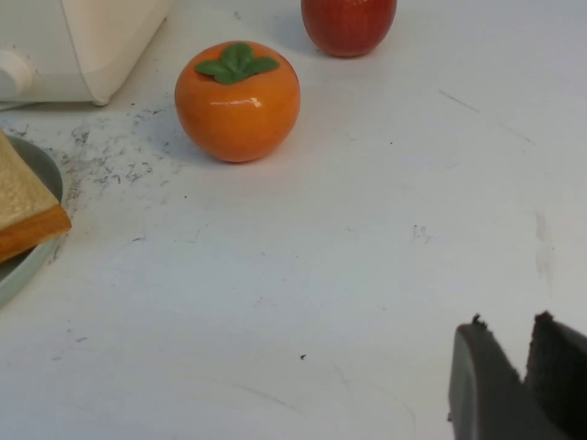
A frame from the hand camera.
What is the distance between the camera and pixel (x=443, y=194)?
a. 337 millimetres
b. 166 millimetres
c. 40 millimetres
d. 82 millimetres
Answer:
a
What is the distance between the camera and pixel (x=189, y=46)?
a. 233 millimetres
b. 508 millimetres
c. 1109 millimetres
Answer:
b
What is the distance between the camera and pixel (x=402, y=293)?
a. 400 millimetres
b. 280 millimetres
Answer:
b
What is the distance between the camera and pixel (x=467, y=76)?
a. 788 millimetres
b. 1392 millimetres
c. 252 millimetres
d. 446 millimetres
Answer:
d
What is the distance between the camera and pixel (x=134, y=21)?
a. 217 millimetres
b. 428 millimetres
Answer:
b
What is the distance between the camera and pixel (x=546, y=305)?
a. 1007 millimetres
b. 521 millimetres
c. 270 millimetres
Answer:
c
